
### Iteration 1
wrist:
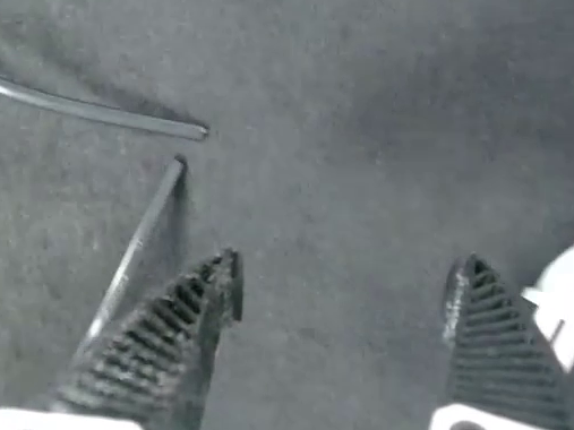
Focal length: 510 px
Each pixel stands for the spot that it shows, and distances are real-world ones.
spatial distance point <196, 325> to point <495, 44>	5in
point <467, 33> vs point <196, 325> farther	Point <467, 33>
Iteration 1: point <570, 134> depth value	6in
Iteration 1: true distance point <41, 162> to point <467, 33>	6in

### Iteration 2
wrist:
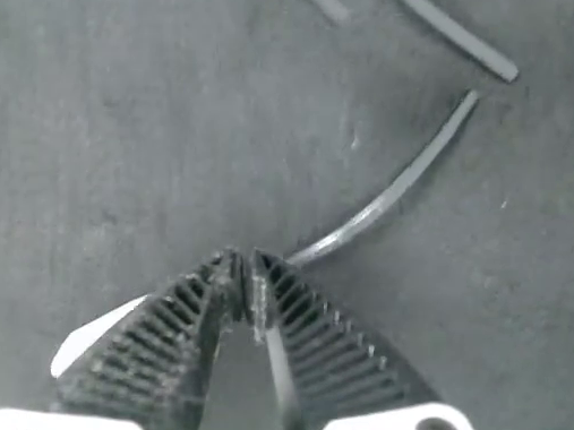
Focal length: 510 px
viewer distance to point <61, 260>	8in
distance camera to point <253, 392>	8in
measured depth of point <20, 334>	8in

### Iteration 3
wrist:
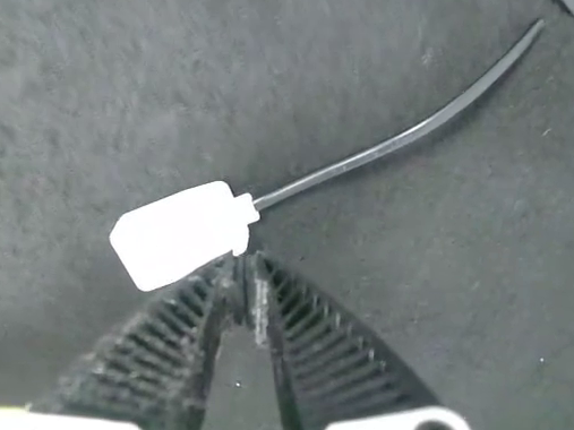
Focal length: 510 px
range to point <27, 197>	9in
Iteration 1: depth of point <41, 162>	7in
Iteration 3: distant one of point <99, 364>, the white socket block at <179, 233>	The white socket block at <179, 233>
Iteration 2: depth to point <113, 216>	7in
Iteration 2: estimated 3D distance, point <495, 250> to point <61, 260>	6in
